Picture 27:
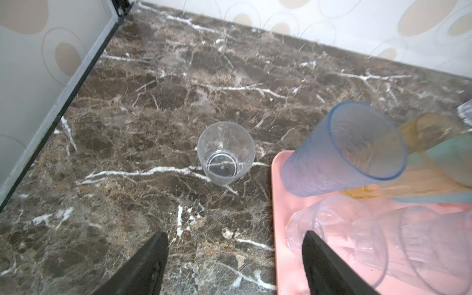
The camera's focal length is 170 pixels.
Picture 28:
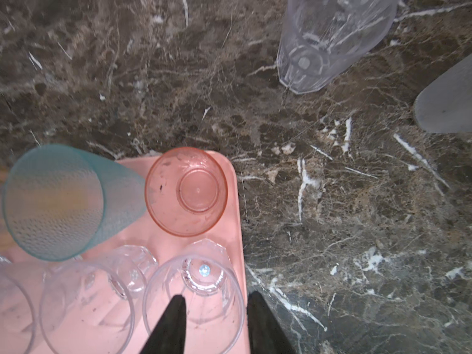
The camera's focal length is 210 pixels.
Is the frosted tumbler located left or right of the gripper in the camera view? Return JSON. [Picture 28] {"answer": "left"}
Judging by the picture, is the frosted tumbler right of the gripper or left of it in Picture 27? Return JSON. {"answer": "right"}
